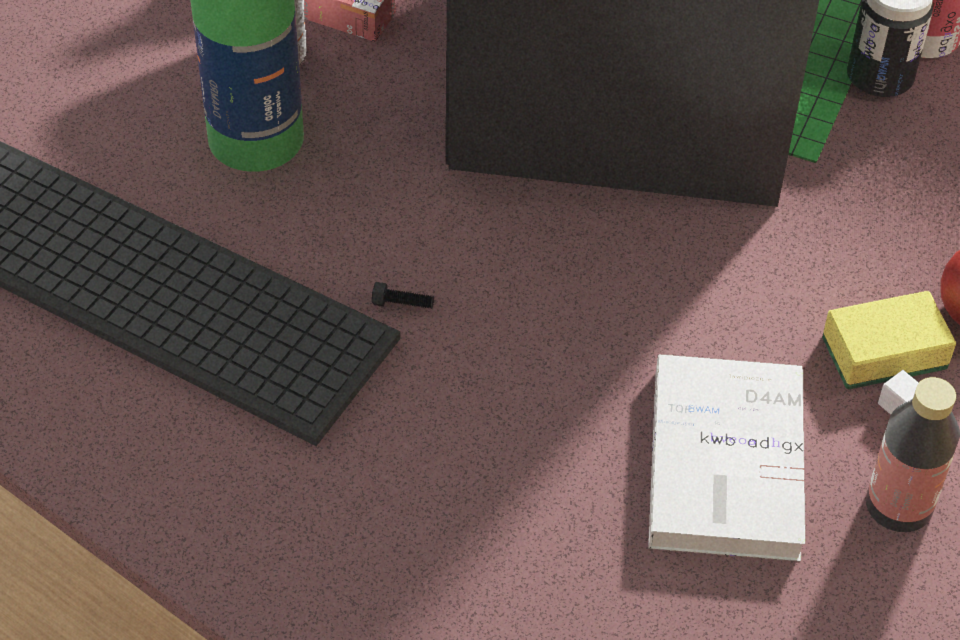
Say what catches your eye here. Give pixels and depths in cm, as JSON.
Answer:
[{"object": "sponge", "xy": [888, 339], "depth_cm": 166.9}, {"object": "bolt", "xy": [399, 297], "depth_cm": 171.8}]

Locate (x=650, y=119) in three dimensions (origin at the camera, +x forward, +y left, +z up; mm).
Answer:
(1741, -148, 174)

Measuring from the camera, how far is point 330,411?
1.639 m

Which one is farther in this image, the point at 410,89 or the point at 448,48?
the point at 410,89

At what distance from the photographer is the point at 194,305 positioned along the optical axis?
170.2cm

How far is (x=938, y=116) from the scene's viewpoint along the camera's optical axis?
1.883 m

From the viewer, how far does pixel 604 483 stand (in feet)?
5.303

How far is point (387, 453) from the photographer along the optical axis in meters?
1.631

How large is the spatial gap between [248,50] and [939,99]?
659mm

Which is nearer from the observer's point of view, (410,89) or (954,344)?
(954,344)

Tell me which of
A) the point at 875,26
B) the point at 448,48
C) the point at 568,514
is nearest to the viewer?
the point at 568,514

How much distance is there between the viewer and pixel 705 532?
5.114 ft

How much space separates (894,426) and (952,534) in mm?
128

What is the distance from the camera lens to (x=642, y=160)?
1.781 metres

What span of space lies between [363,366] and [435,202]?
205 millimetres

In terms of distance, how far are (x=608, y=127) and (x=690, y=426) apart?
29.3cm

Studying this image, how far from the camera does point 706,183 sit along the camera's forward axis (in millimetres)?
1793

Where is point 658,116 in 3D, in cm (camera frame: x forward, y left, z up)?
(173.6, -15.4, 17.6)
